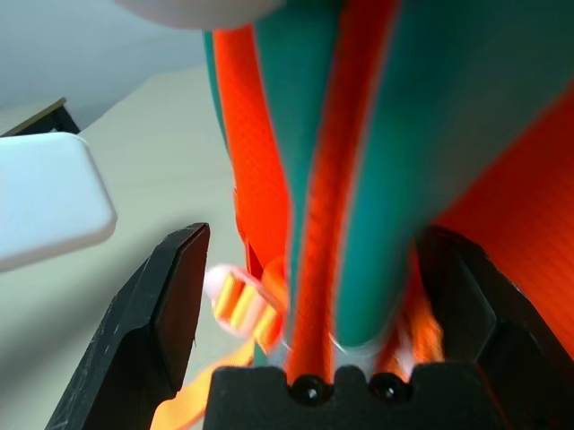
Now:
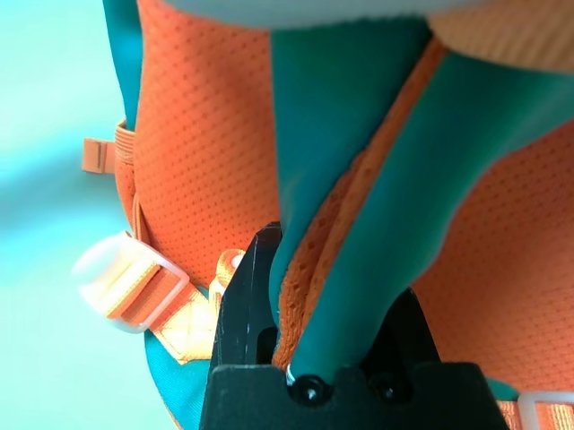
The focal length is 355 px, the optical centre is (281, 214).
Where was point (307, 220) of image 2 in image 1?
moved
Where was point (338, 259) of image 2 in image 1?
moved
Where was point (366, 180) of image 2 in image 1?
moved
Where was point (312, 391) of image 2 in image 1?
on the gripper
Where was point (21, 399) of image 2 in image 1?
out of view
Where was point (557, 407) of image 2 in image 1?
out of view
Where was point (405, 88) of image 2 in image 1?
moved
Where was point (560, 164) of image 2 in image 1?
out of view
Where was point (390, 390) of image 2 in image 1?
on the gripper
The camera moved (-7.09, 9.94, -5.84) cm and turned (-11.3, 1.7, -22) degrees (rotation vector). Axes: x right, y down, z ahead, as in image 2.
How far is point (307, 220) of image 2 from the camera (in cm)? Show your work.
Match in image 1: it moved, so can't triangulate
Estimated depth ≈ 6.9 cm
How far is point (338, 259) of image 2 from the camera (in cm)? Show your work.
Match in image 1: it moved, so can't triangulate
Estimated depth ≈ 6.6 cm
